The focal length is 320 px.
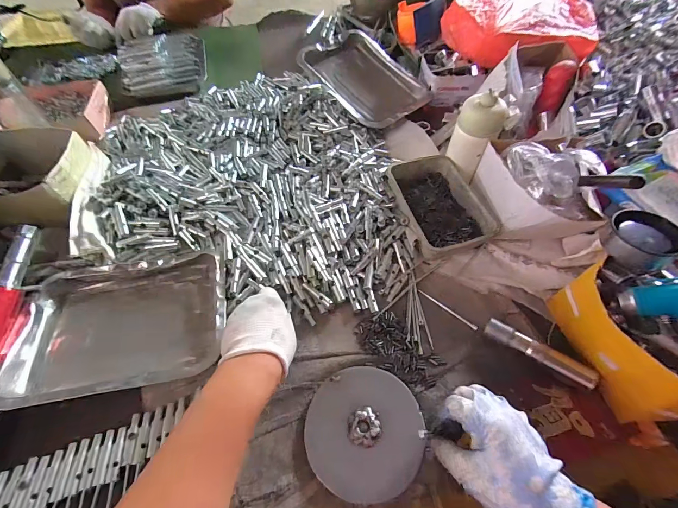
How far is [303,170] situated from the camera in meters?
0.556

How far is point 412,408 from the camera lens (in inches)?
13.87

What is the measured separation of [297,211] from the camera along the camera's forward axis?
0.504m

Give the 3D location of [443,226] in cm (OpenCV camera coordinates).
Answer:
(16.4, -4.3, 50.1)

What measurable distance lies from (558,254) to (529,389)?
224mm

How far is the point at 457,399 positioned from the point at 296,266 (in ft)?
0.843

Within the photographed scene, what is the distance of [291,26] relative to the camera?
0.962 meters

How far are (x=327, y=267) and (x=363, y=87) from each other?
17.82 inches

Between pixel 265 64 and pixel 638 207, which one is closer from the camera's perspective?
pixel 638 207

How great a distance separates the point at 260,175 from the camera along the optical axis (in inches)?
21.94

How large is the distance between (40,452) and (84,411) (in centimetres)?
4.7

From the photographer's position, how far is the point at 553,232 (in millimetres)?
479

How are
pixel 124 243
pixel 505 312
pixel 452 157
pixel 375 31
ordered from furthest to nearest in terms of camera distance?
pixel 375 31
pixel 452 157
pixel 124 243
pixel 505 312

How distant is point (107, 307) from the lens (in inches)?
18.11

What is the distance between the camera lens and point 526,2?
59.1 cm

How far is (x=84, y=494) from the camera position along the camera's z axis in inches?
12.20

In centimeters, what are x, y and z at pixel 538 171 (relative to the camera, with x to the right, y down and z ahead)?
(27.3, -11.4, 43.6)

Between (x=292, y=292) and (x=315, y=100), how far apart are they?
0.459 m

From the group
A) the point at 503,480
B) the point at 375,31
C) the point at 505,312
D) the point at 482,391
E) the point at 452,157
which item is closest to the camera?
the point at 503,480

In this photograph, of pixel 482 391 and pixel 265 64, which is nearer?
pixel 482 391

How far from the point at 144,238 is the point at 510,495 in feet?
1.741

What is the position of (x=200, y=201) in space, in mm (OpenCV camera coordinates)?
(-222, -85, 511)
